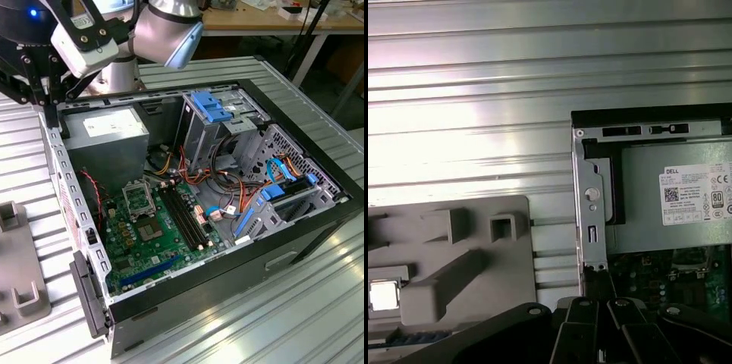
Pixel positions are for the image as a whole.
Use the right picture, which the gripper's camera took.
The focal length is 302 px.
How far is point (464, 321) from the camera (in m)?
0.364
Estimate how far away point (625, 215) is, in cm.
20.7
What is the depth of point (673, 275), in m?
0.360
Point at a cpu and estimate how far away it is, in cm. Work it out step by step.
Position in the image: (385, 296)
Opposite edges: (384, 280), (384, 310)
Span in pixels = 310 - 280 = 30 px
Physical span: about 3.5 cm
Distance from the camera = focal length * physical span / span in pixels = 302 * 3.5 / 30 = 35.2 cm
